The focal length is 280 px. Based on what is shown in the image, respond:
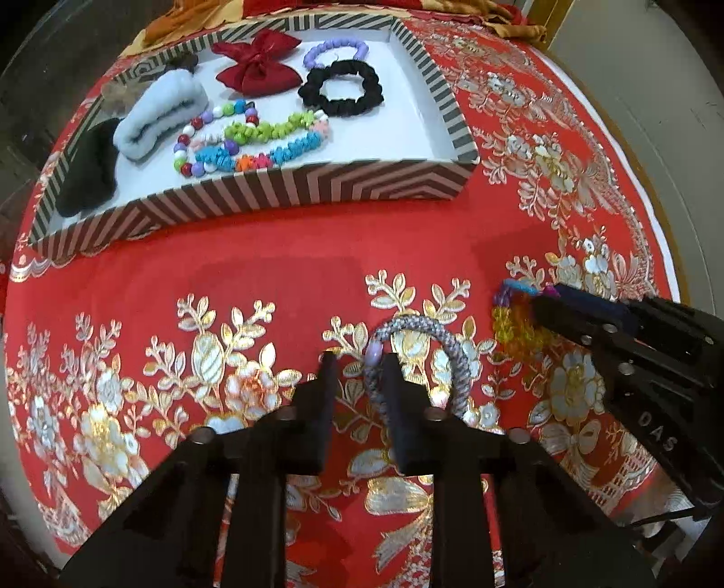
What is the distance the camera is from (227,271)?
137 mm

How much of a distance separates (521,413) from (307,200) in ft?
0.551

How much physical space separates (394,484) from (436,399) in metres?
0.049

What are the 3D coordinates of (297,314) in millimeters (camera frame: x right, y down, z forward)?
(-30, 9, 134)

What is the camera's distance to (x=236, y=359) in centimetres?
12.6

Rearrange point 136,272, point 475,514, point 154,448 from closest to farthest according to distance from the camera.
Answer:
point 475,514 < point 154,448 < point 136,272

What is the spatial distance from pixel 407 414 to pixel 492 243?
0.118 meters

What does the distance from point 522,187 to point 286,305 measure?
0.180m

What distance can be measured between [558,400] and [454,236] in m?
0.122

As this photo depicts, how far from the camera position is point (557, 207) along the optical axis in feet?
0.546

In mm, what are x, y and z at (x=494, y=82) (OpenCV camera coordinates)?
(146, -229, 207)

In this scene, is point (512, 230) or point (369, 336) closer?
point (369, 336)

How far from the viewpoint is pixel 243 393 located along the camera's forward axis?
123 mm

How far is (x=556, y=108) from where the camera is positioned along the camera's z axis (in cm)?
21.0

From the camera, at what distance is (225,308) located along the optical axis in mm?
132

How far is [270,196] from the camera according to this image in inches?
5.11

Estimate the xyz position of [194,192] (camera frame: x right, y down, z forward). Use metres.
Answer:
(-0.080, -0.050, 0.112)

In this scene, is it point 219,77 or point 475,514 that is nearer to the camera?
point 475,514

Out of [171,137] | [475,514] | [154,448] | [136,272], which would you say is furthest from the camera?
[171,137]

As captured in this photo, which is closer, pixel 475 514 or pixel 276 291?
pixel 475 514

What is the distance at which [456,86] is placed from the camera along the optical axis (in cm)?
19.6

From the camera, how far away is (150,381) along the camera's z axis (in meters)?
0.118

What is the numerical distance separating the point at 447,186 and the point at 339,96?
0.382 ft
